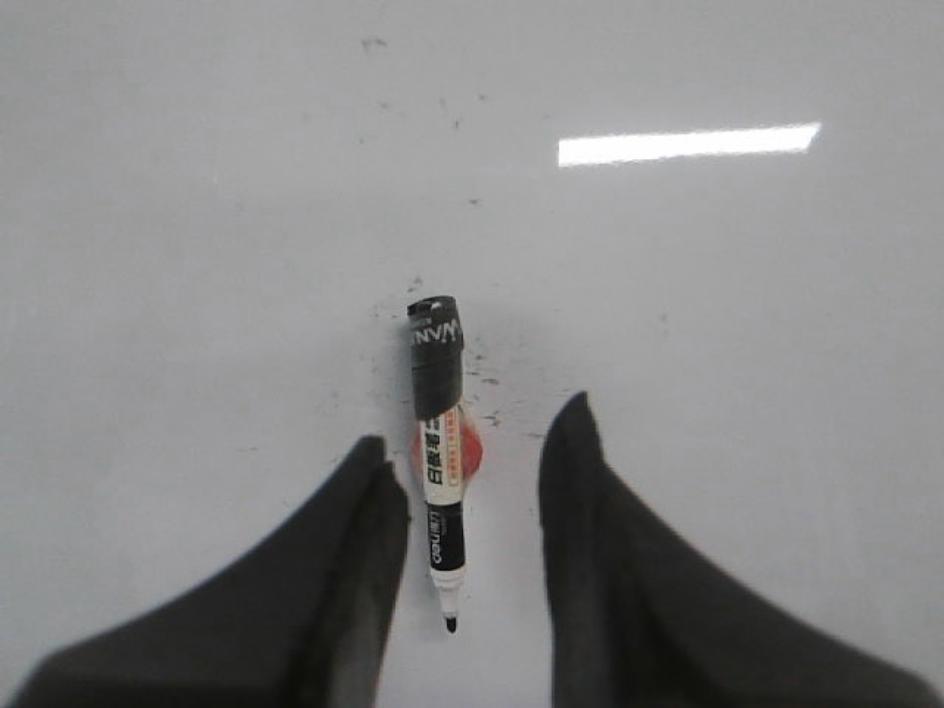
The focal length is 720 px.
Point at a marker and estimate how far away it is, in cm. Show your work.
Pixel: (434, 316)
Opposite edges: (419, 466), (462, 463)
Apparent size = √((462 - 419)² + (466 - 463)²) = 43 px
True size ≈ 1.7 cm
Distance = focal length × true size / apparent size = 720 × 1.7 / 43 = 28.5 cm
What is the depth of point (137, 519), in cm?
31.5
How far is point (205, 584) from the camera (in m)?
0.076
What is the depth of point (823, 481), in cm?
30.3
